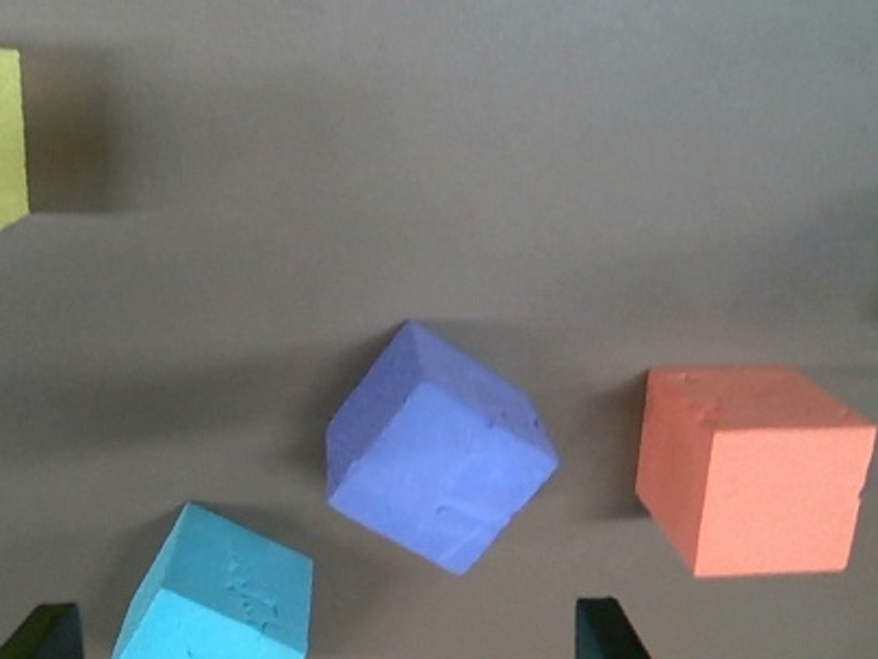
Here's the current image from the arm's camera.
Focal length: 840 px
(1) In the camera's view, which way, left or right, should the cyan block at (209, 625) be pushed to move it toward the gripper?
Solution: Right.
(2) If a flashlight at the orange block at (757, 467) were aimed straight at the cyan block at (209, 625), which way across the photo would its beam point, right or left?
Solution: Left.
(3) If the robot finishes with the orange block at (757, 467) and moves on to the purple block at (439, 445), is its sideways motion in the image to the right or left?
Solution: Left.
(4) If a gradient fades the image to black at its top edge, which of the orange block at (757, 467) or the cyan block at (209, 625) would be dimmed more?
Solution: The orange block.
